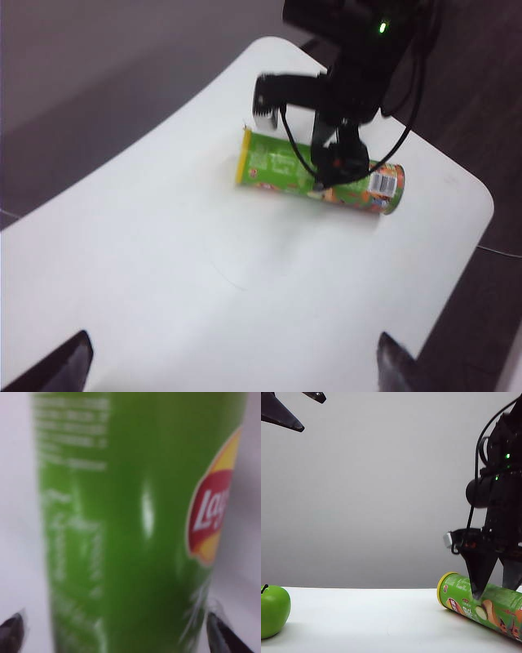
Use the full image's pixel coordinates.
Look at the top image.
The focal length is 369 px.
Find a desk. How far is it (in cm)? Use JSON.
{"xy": [164, 270], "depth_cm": 42.7}
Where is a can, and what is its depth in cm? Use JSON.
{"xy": [285, 163], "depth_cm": 44.7}
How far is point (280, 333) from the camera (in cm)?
41.4
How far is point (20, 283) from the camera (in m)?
0.397
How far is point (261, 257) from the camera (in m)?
0.453
